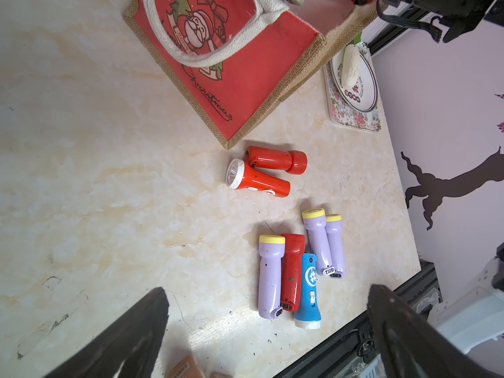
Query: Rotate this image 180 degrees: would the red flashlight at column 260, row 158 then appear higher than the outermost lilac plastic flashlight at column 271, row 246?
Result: no
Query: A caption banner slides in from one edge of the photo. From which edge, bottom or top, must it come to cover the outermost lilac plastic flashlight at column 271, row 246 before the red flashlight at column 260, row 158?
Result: bottom
